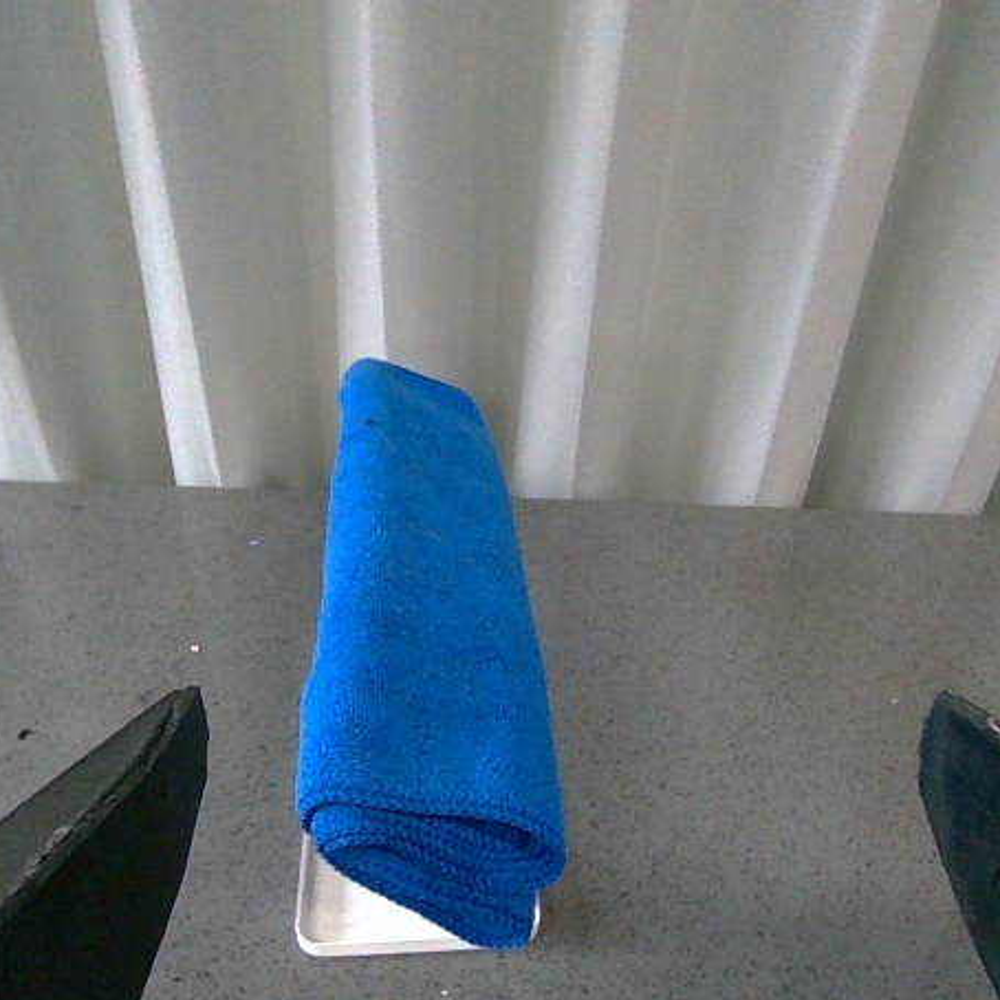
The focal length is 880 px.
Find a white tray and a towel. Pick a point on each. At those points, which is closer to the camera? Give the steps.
White tray: pixel (333, 921), depth ~ 38.6 cm
Towel: pixel (428, 639), depth ~ 34.7 cm
Comparison: 34.7 < 38.6
Answer: towel
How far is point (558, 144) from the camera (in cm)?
58.4
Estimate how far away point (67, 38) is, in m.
0.568
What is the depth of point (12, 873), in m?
0.069
